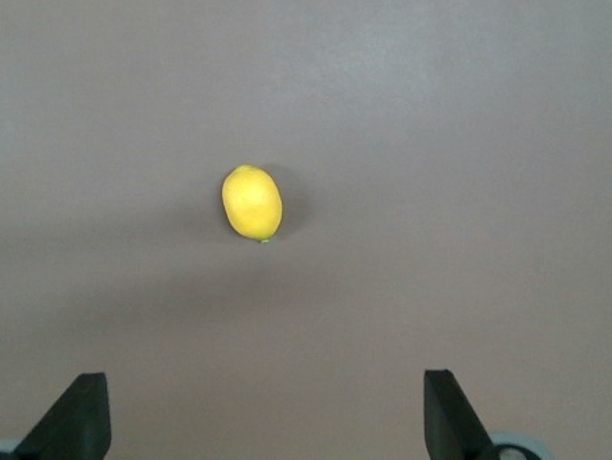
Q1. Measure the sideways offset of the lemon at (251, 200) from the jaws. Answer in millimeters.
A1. left: 39 mm

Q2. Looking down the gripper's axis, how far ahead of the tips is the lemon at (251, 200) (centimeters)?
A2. 40.4 cm

